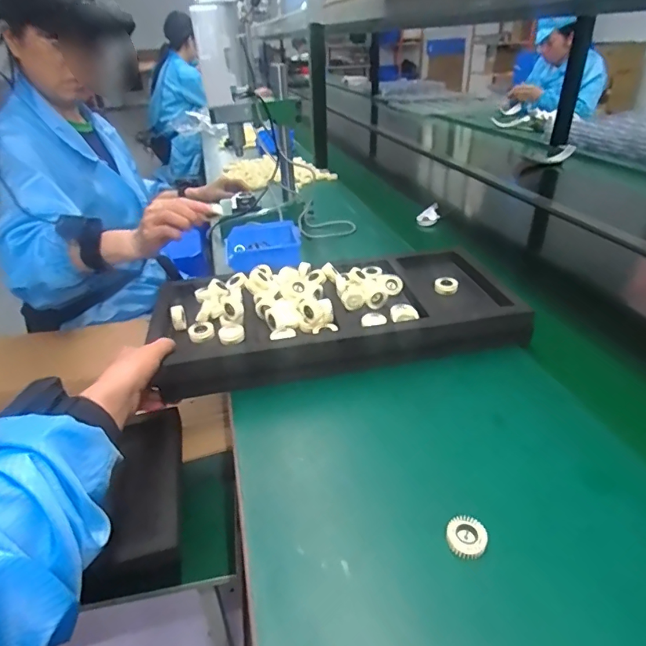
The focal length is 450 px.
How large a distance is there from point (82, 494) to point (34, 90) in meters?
1.092

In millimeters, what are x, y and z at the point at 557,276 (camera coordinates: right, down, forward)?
(981, -193, 1877)

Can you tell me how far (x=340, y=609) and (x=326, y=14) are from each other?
1.369 metres

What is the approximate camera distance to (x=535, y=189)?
5.325ft

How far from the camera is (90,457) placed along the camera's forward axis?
0.383 metres

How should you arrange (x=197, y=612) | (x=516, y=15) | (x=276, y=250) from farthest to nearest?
(x=516, y=15) → (x=197, y=612) → (x=276, y=250)

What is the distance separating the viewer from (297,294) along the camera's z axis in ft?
2.074

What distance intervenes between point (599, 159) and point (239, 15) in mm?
1176

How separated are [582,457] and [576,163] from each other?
1.386 metres

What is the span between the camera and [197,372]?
528 mm

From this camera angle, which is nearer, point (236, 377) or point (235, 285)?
point (236, 377)

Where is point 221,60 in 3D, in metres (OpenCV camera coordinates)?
(-0.182, -0.469, 0.800)

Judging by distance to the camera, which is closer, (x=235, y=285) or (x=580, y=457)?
(x=580, y=457)

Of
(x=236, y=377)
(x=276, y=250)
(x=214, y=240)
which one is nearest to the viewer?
(x=236, y=377)

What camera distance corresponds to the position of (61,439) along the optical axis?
1.195ft

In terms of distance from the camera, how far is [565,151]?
1.414 m

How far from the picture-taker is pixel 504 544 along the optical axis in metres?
0.371

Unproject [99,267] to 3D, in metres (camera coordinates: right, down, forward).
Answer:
(-0.388, -0.097, 0.779)

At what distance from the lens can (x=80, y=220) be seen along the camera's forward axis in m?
0.718

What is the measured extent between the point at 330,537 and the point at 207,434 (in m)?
0.318

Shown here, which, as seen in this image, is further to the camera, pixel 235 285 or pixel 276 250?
pixel 276 250

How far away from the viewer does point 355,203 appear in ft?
4.095

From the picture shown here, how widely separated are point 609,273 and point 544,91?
1006 mm
